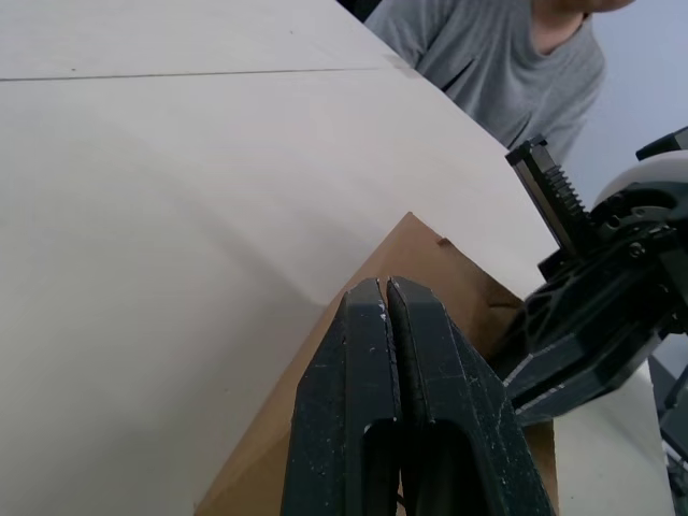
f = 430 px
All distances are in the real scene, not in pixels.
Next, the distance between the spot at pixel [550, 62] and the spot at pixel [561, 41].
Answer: About 3.9 cm.
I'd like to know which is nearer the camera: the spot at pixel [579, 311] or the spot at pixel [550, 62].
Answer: The nearer one is the spot at pixel [579, 311].
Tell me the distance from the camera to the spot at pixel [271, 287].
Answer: Maybe 18.7 cm.
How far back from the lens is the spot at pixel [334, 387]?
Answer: The depth is 6.3 cm.
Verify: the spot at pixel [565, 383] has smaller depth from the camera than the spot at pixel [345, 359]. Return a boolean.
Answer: False
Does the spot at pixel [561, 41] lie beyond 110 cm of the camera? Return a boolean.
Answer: False
